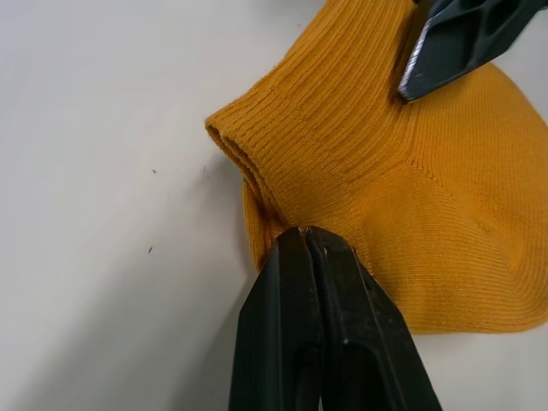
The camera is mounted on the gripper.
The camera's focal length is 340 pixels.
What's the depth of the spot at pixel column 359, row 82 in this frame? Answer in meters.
Approximately 0.093m.
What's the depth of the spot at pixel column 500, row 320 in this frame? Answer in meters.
Approximately 0.088m.
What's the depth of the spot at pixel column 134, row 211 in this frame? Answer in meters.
Approximately 0.103m.
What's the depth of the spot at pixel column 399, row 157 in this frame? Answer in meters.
Approximately 0.106m.
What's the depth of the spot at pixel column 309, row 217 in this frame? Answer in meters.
Approximately 0.094m.
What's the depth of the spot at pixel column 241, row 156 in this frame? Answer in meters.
Approximately 0.081m.
